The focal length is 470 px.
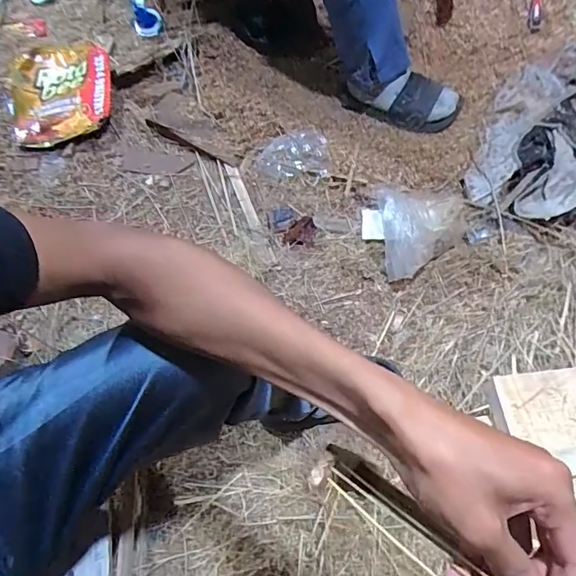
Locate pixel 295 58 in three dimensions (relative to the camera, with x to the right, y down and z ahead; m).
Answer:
(0.018, -0.563, 1.153)

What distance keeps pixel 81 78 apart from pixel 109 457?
91.9cm

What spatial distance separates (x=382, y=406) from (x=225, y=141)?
0.88 m

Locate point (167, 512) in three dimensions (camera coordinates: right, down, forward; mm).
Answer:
(-189, 352, 738)

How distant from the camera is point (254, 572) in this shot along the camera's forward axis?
2.265ft

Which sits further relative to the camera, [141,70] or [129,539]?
[141,70]

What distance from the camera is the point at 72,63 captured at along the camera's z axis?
1.04 metres

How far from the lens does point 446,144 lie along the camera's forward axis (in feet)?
3.39

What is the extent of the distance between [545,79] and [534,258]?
409mm

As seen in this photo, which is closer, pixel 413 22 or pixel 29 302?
pixel 29 302

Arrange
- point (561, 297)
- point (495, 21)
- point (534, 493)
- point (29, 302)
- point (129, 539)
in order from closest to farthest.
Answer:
point (534, 493)
point (29, 302)
point (129, 539)
point (561, 297)
point (495, 21)

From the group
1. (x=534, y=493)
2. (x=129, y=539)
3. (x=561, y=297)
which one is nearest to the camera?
(x=534, y=493)

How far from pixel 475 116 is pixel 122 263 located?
0.98m

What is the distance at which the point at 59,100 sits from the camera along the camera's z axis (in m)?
1.01

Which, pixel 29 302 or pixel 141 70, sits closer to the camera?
pixel 29 302

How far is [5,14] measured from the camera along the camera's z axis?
1086 millimetres

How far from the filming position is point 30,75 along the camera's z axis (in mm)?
1023

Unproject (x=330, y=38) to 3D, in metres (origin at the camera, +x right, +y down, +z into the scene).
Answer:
(0.101, -0.592, 1.118)

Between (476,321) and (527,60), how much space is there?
0.64 m

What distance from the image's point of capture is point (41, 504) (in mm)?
403

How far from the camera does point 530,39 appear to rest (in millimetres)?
1083

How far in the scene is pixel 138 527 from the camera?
72.9cm

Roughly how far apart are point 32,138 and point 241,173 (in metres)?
0.43
